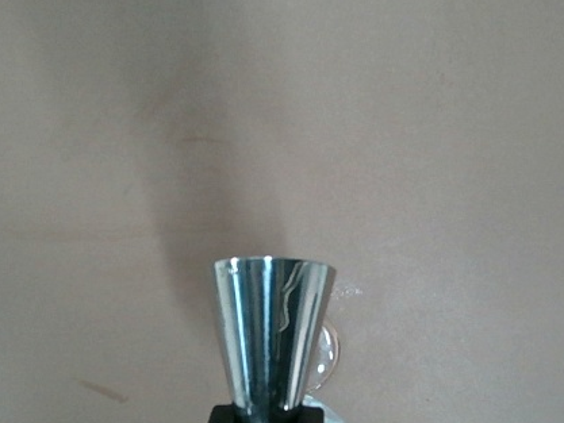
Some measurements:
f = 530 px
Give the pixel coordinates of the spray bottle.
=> Spray bottle not found
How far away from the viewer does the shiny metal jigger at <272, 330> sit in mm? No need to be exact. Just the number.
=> 140
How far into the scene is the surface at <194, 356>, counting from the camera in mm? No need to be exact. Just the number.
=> 359
